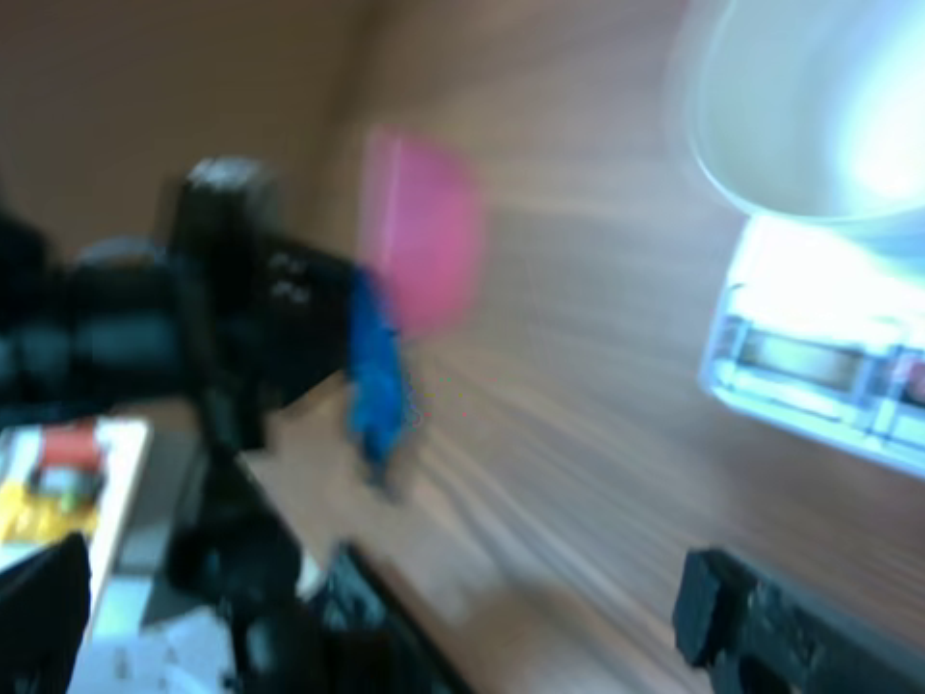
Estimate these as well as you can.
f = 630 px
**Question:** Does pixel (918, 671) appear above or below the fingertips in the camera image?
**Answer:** below

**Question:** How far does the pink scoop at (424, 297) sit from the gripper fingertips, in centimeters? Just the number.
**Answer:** 12.5

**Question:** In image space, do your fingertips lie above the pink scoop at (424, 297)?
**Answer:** no

